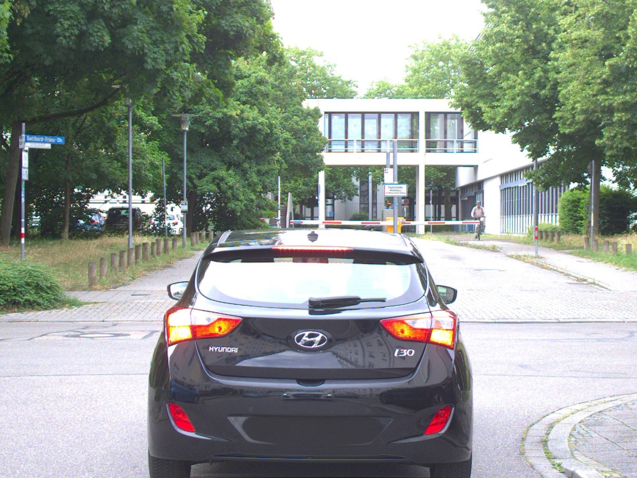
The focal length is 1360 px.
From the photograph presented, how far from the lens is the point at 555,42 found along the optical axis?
150ft

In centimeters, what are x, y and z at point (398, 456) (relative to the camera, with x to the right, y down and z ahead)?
(40, 109, 687)

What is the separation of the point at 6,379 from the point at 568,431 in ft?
18.2

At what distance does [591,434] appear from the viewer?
10.0 m

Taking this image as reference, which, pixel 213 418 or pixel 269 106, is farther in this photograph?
pixel 269 106

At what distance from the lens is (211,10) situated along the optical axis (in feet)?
105

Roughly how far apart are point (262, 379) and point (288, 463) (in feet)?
1.48

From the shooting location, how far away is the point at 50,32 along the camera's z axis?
1044 inches

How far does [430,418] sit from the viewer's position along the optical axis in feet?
22.9

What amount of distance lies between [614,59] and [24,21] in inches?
985

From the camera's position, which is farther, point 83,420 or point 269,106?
point 269,106

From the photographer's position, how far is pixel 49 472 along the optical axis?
8302 mm

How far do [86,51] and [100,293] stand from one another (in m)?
7.54

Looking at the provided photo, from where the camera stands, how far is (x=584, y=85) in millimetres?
40758

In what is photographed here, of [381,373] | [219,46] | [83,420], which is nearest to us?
[381,373]

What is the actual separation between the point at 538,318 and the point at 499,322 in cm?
78

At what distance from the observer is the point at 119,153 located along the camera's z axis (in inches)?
1991

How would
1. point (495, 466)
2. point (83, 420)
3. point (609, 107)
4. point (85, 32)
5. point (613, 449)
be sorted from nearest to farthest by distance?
point (495, 466)
point (613, 449)
point (83, 420)
point (85, 32)
point (609, 107)

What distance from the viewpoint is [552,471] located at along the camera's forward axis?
338 inches

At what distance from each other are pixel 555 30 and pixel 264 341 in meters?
40.4

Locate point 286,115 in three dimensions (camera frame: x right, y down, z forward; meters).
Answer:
(-1.37, -5.15, 57.31)

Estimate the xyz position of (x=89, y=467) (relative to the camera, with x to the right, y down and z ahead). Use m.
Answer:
(-1.42, 1.40, 8.46)
